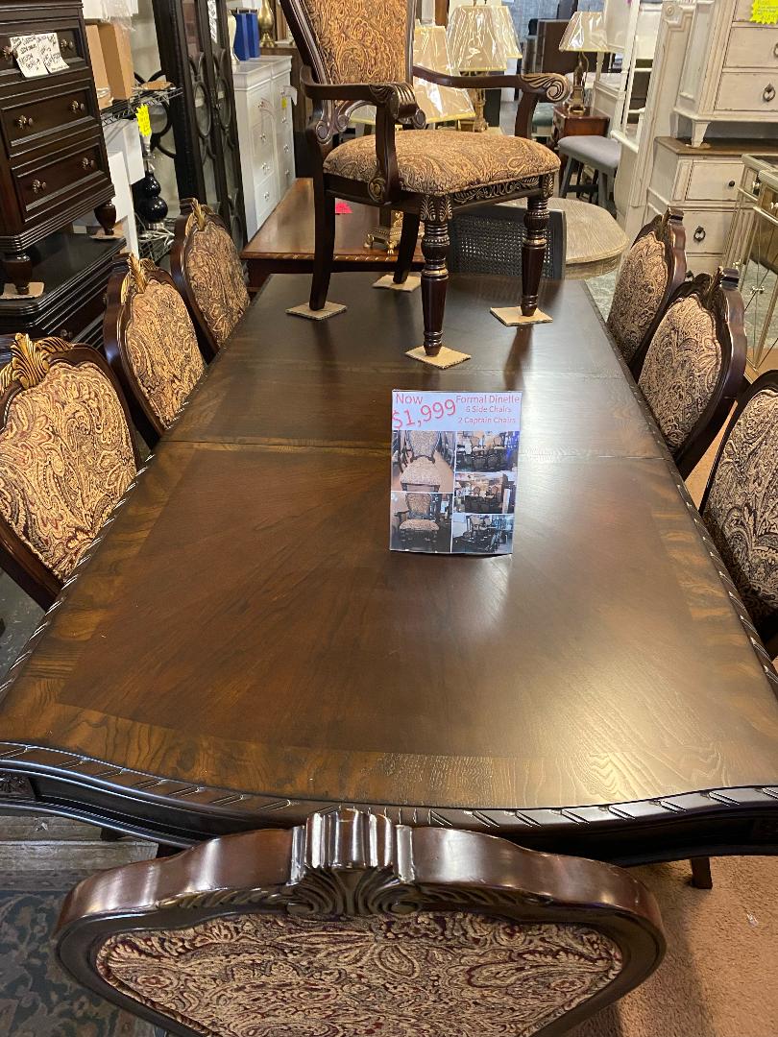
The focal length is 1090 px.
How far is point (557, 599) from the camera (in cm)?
192.6
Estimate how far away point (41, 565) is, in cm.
202.3
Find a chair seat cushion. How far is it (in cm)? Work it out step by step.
Location: (445, 160)
Opposite edges: (325, 160), (557, 158)
Span in pixels = √((557 − 325)² + (160 − 158)²) = 232 px
True span ≈ 60.4 cm
Distance = focal length × true span / span in pixels = 1090 × 60.4 / 232 = 283.8 cm
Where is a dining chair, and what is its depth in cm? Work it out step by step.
Location: (696, 365)
Opposite edges: (682, 475), (718, 270)
Span in pixels = √((718 − 682)² + (475 − 270)²) = 208 px
True span ≈ 47.3 cm
Distance = focal length × true span / span in pixels = 1090 × 47.3 / 208 = 247.9 cm
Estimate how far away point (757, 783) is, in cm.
165.4
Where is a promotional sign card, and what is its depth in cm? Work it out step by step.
Location: (453, 471)
Opposite edges: (449, 553), (459, 393)
Span in pixels = √((459 − 449)² + (553 − 393)²) = 160 px
True span ≈ 29.0 cm
Distance = focal length × true span / span in pixels = 1090 × 29.0 / 160 = 197.6 cm
